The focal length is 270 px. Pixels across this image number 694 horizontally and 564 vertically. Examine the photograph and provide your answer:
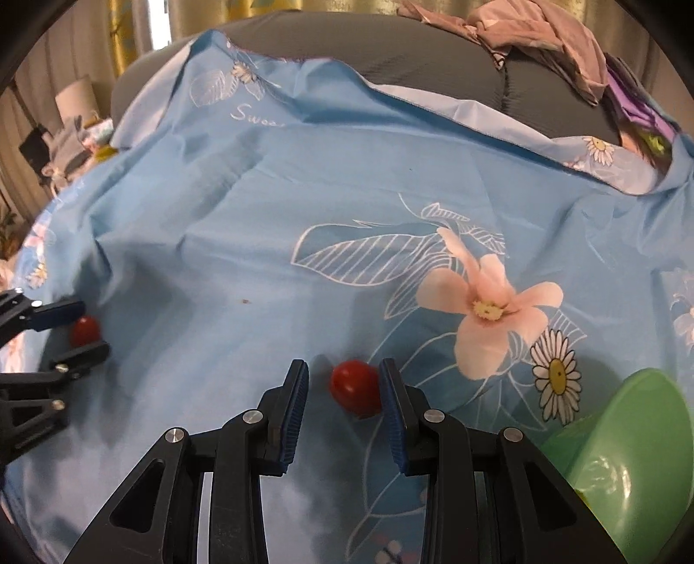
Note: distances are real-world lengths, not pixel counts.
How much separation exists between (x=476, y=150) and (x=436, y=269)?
10.63 inches

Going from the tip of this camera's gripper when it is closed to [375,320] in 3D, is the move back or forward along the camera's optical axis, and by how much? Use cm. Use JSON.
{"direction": "forward", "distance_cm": 1.9}

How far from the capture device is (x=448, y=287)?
138 mm

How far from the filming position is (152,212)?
0.164m

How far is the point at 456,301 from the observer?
0.136m

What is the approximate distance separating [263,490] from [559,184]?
46.7 centimetres

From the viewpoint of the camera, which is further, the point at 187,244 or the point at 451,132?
the point at 451,132

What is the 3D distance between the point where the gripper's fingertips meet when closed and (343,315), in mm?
36

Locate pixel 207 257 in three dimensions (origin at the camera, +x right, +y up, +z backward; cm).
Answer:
(-9.3, 2.7, -16.1)

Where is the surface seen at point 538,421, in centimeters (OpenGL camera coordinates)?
(12.0, -7.7, -12.2)

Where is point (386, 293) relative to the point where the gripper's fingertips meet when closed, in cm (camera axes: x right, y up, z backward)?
(2.3, 3.9, -2.6)

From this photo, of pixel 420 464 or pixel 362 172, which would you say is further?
pixel 362 172

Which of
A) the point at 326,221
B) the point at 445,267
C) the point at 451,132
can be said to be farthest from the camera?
the point at 451,132

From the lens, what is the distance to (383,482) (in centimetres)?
10.6

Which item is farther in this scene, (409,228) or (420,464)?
(409,228)

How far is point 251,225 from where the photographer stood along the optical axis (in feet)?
0.537

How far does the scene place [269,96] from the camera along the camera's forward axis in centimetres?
30.2

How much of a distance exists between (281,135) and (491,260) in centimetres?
29.0

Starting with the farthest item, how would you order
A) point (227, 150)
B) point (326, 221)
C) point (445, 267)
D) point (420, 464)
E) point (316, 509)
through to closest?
point (227, 150)
point (326, 221)
point (445, 267)
point (316, 509)
point (420, 464)

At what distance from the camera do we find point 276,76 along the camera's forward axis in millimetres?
254

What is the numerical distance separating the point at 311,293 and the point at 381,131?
0.919 feet

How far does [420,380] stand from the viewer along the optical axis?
0.114 metres

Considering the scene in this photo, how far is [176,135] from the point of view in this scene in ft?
0.887

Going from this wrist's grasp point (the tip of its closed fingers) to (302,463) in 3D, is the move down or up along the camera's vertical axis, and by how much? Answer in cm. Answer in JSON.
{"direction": "down", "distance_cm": 4.6}

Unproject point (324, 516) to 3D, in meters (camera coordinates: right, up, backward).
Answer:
(-0.010, -0.108, -0.098)

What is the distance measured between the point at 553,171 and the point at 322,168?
1.151 feet
